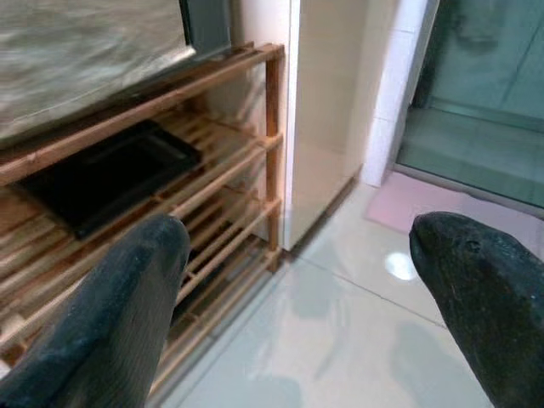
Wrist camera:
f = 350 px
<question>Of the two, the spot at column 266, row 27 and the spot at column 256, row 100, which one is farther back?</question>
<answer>spot at column 256, row 100</answer>
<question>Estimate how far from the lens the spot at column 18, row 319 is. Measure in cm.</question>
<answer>40.4</answer>
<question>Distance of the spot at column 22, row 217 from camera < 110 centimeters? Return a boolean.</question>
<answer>True</answer>
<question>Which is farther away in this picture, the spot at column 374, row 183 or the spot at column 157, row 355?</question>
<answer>spot at column 374, row 183</answer>
